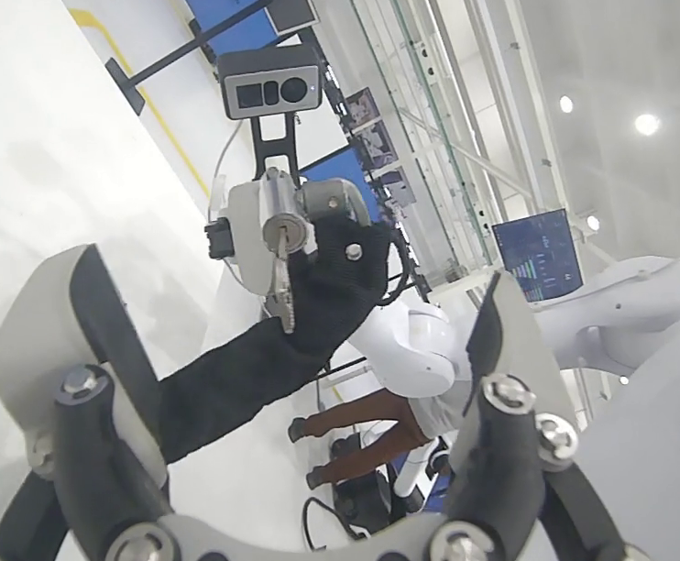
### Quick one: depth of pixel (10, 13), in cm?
about 40 cm

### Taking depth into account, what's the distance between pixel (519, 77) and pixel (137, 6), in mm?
about 3724 mm

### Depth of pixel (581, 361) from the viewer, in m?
about 0.51 m

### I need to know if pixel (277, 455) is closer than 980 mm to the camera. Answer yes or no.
no

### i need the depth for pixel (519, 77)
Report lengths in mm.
about 4571 mm

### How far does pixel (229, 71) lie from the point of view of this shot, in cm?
about 26 cm

